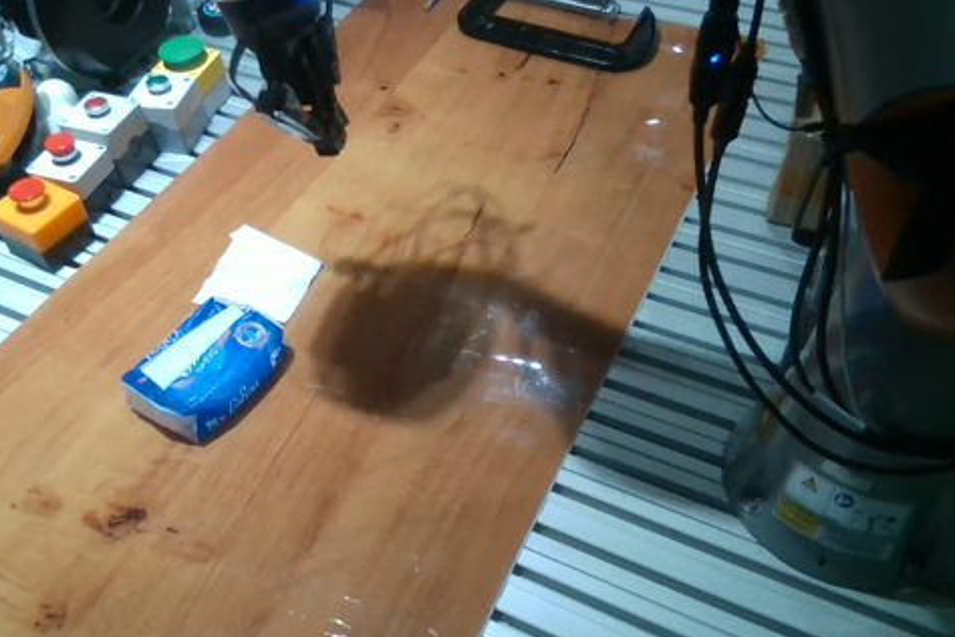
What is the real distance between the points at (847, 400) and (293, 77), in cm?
49.8
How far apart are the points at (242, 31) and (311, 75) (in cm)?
7.2
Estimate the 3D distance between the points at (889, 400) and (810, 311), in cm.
9.2
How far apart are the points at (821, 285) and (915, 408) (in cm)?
11.7
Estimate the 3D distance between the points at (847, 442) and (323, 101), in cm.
51.5
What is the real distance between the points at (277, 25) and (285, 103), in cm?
6.1
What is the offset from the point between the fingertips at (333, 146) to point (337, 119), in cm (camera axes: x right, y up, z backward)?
0.6, 2.0, 1.6
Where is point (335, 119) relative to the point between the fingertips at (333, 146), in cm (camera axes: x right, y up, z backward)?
0.4, 2.0, 1.8
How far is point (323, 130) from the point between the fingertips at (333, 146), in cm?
3.3
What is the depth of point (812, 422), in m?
0.695
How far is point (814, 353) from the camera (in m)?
0.693
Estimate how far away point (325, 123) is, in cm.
81.7
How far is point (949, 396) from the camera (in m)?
0.646
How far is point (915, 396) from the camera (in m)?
0.650
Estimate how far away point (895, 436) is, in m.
0.654
